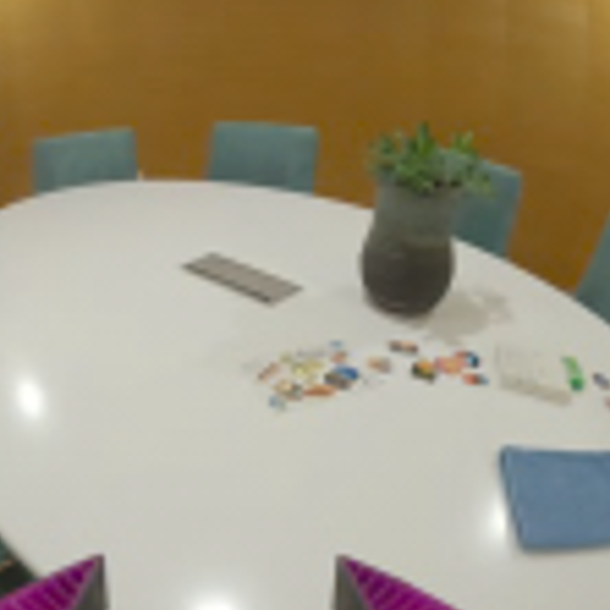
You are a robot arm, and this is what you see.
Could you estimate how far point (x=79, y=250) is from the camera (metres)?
Somewhere near 1.301 metres.

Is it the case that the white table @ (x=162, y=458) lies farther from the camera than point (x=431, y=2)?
No

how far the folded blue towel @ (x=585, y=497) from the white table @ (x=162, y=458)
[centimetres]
I get 63.4 centimetres.

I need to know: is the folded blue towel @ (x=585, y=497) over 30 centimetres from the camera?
Yes

